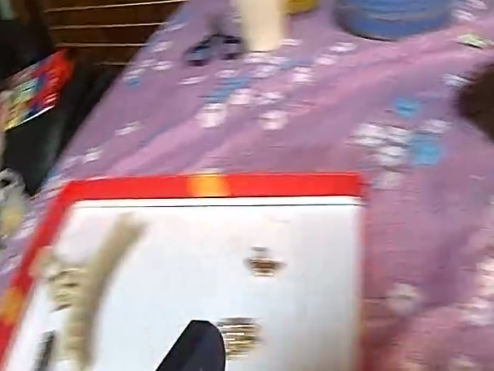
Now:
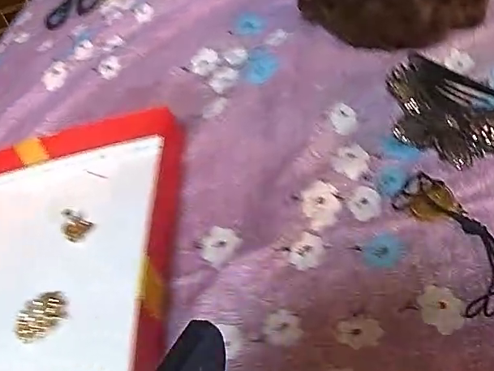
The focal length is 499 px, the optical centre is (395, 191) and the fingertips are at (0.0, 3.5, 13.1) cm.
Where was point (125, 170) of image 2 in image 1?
[309, 220]
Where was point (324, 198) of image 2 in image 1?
[492, 271]
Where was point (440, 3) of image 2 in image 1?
out of view
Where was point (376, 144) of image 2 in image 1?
out of view
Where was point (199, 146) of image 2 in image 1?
[376, 212]
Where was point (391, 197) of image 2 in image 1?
out of view
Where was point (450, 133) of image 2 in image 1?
out of view
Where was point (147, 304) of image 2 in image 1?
[358, 342]
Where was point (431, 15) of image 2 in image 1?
out of view
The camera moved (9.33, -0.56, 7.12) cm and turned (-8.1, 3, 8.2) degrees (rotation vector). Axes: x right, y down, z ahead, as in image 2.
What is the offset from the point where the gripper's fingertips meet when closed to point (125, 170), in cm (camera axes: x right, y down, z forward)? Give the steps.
In image 1: (309, 220)
Lens distortion: too large to triangulate
Estimated depth ≈ 29.4 cm
Right of the camera ≈ -17.8 cm
Down from the camera ≈ -1.4 cm
From the fingertips = (right, down, depth) - fingertips = (-17.8, -1.4, 29.4) - (0.0, 3.5, 13.1) = (-17.8, -4.9, 16.3) cm
If I closed now, would that point be between the fingertips? no
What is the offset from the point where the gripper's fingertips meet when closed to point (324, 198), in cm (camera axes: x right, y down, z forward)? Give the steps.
In image 1: (492, 271)
Lens distortion: small
Corrected for the turn = (492, 271) rotated by (8.1, -3, -8.2) degrees = (469, 187)
Disparity in x = 469 - 324 = 145 px
Pixels from centre = 469 - 395 = 74 px
Depth = (focal length · move right - pixels from centre · move ahead) / disparity = (499 · 9.33 - 74 · 7.12) / 145 = (4655.67 - 526.88) / 145 = 4128.79 / 145 = 28.5 cm
Right of the camera = (x - centre x) · depth / focal length = (324 - 395) · 28.5 / 499 = -4.1 cm
Down from the camera = (y - centre y) · depth / focal length = (198 - 191) · 28.5 / 499 = 0.4 cm
From the fingertips = (right, down, depth) - fingertips = (-4.1, 0.4, 28.5) - (0.0, 3.5, 13.1) = (-4.1, -3.1, 15.4) cm
If I closed now, would that point be between the fingertips? no
